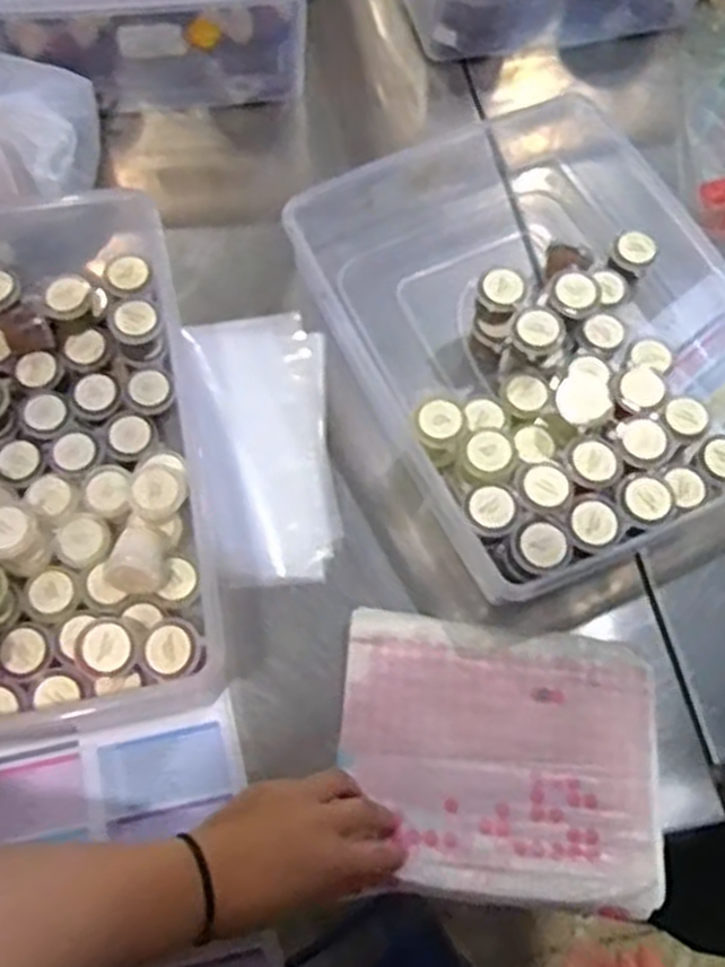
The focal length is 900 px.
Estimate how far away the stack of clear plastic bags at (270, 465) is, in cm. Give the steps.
Edges: (249, 318), (272, 585)
Physical size: about 20.4 cm
Size in pixels = sqrt((272 - 249)^2 + (585 - 318)^2) = 268 px
Depth = focal length * physical size / size in pixels = 900 * 20.4 / 268 = 68.5 cm
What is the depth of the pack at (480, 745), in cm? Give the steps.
Edges: (337, 764), (656, 764)
Physical size: about 21.0 cm
Size in pixels = 656 - 337 = 319 px
Depth = focal length * physical size / size in pixels = 900 * 21.0 / 319 = 59.2 cm
